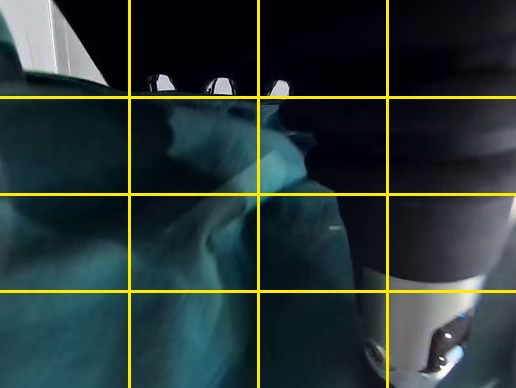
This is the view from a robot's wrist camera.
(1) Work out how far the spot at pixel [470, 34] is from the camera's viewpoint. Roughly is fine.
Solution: ~0.03 m.
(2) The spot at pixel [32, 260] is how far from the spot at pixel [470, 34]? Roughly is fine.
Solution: ~0.10 m.
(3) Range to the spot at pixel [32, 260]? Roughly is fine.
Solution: ~0.07 m.
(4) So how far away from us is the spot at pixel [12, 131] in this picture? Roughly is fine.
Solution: ~0.08 m.
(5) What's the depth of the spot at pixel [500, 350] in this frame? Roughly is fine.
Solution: ~0.08 m.
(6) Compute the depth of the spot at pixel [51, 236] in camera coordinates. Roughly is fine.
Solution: ~0.07 m.
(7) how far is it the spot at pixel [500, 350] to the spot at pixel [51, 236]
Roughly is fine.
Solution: ~0.14 m.
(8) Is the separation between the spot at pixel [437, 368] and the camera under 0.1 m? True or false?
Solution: True.
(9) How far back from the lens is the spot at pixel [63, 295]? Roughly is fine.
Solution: ~0.07 m.
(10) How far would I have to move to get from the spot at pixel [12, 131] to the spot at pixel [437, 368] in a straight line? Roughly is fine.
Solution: ~0.13 m.
